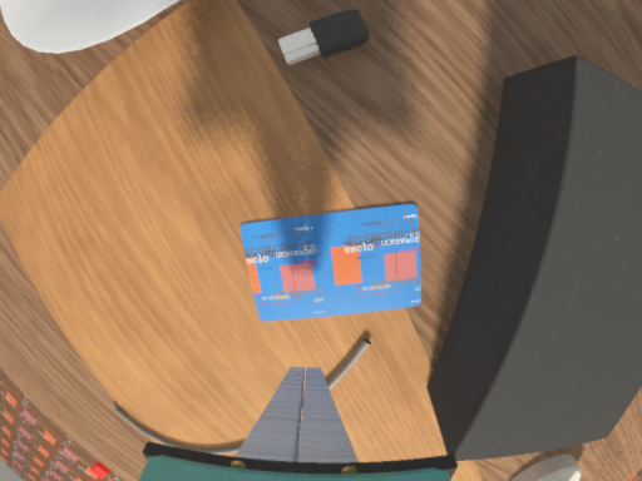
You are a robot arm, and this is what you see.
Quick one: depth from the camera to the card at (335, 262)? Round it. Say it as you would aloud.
Sixteen centimetres
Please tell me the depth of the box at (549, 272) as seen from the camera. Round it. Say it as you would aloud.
Ten centimetres
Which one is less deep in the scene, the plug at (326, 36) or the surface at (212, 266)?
The plug at (326, 36)
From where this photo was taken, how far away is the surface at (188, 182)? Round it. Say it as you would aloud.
Fifteen centimetres
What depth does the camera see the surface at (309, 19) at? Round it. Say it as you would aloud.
Thirteen centimetres
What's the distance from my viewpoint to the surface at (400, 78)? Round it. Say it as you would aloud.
Fourteen centimetres
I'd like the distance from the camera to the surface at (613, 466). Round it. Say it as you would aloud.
Twenty-two centimetres
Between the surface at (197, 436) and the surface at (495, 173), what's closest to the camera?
The surface at (495, 173)
